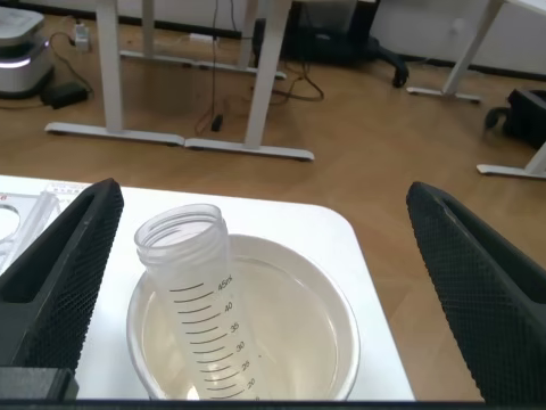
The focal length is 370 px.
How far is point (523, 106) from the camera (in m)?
2.069
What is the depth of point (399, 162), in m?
1.827
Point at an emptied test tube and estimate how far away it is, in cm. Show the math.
Pixel: (188, 297)
Edges: (169, 319), (240, 298)
Span in the image = √((240 - 169)² + (319 - 298)²) = 74 px
True span ≈ 2.7 cm
Depth = focal length × true span / span in the image = 370 × 2.7 / 74 = 13.5 cm
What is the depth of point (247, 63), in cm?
237.4
